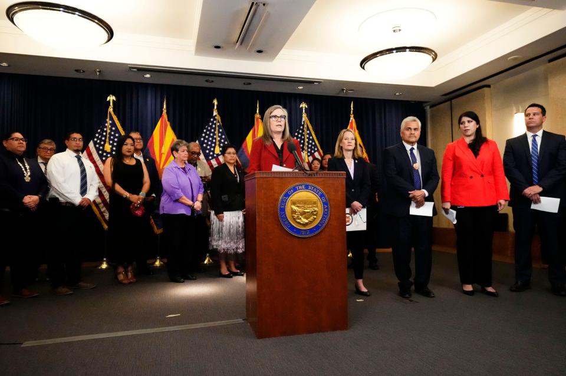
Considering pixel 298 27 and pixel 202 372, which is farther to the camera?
pixel 298 27

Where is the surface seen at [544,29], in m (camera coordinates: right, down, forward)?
(3.31, -2.01, 4.60)

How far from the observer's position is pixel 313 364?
181 centimetres

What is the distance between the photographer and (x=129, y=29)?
518 centimetres

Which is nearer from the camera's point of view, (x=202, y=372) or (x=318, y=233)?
(x=202, y=372)

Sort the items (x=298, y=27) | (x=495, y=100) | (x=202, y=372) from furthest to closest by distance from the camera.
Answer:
(x=495, y=100), (x=298, y=27), (x=202, y=372)

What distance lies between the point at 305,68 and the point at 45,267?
16.5ft

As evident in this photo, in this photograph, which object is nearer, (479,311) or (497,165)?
(479,311)

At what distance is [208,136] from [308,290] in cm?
463

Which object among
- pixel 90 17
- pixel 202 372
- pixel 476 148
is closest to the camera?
pixel 202 372

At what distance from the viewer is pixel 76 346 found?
6.95 ft

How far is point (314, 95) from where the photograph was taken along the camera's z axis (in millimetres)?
7137

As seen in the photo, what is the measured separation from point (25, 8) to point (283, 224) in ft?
12.3

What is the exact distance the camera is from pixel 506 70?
5.80 metres

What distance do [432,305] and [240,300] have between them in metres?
1.60

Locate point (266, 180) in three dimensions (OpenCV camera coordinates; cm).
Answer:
(-10, -5, 215)

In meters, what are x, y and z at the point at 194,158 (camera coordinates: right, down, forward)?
(-1.27, -0.42, 5.19)

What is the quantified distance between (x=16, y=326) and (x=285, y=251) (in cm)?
198

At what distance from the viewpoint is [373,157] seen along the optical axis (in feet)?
24.4

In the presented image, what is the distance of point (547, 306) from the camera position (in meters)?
2.84

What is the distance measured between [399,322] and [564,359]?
2.93ft

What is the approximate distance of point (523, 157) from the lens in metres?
3.53

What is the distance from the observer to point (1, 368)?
1.83 m
